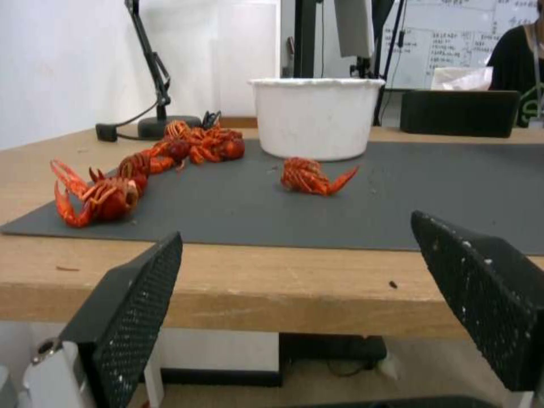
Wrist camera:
Query: Quick one: depth of the spot at pixel 358,22?
Result: 1.199 m.
Query: Quick one: depth of the spot at pixel 260,320?
Result: 0.170 m.
Query: Quick one: depth of the spot at pixel 536,237?
Result: 0.222 m.
Query: Quick one: depth of the spot at pixel 483,195?
Result: 0.305 m.
Query: Quick one: depth of the spot at pixel 372,374?
Result: 1.056 m.
Query: Quick one: depth of the spot at pixel 331,297?
Result: 0.165 m.
Query: Estimate depth: the spot at pixel 524,127.
Result: 1.542 m.
